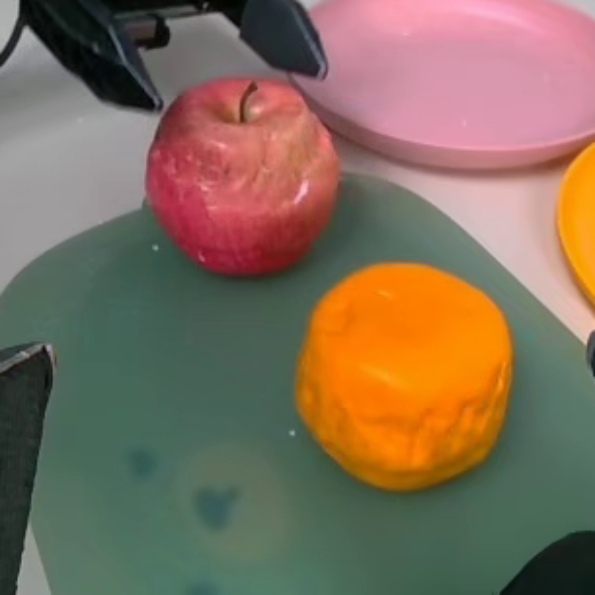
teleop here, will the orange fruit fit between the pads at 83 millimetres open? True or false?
True
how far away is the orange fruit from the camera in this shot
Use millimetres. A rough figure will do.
Approx. 228 millimetres
